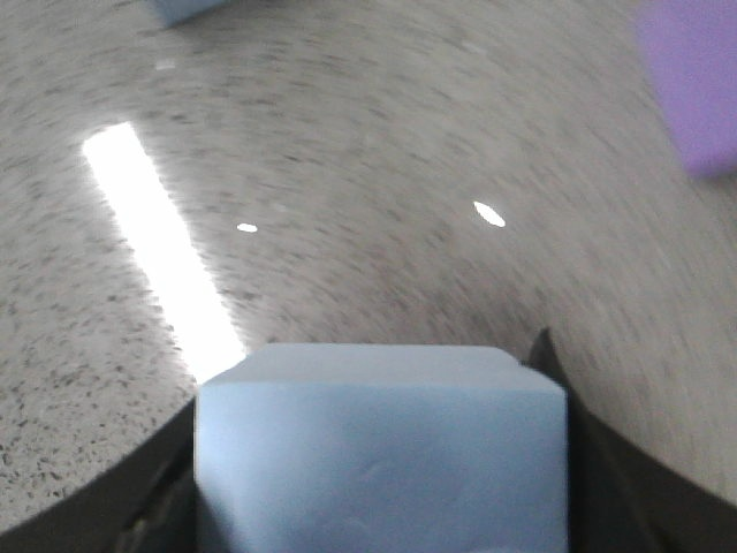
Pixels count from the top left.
(1) Can you tell how much farther the camera is from the point at column 179, row 24 than from the point at column 572, row 493?
Solution: 12.3 cm
(2) In three-dimensional space, how far apart are the point at column 572, row 493 and the point at column 190, row 160?
Solution: 16.7 cm
(3) Of the point at column 340, row 349 and the point at column 515, row 379, which is a longer way from the camera?
Solution: The point at column 340, row 349
(4) Which has the lower depth value, the point at column 190, row 160 or the point at column 116, row 516?
Solution: The point at column 116, row 516
(5) how far between the point at column 515, row 379 and the point at column 116, row 516
Solution: 6.3 cm
